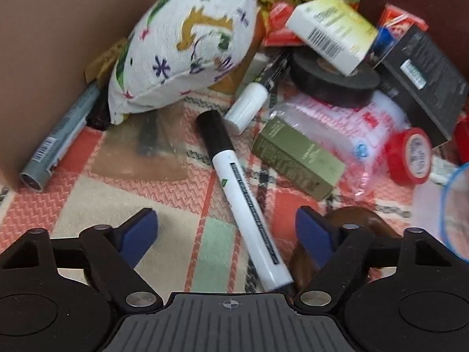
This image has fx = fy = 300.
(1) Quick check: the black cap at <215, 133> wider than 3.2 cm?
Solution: no
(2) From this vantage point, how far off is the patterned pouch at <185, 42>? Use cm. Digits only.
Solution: 12.6
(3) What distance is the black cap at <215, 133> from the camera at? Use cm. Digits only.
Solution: 19.5
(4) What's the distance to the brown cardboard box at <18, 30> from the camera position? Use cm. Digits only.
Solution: 10.6
